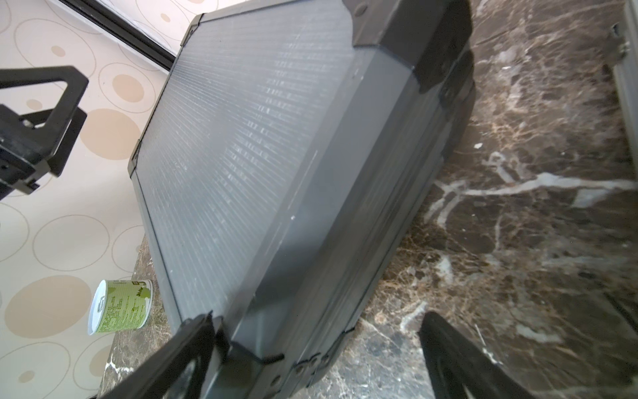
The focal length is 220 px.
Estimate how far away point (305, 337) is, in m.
0.109
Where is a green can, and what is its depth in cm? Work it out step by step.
Position in the image: (123, 298)
Edge pixels: (91, 307), (150, 307)
Span in pixels = 150 - 91 = 59 px
Physical span ≈ 9.3 cm
Depth = focal length · physical span / span in pixels = 220 · 9.3 / 59 = 34.7 cm
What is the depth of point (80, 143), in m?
0.461
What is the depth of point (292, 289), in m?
0.089
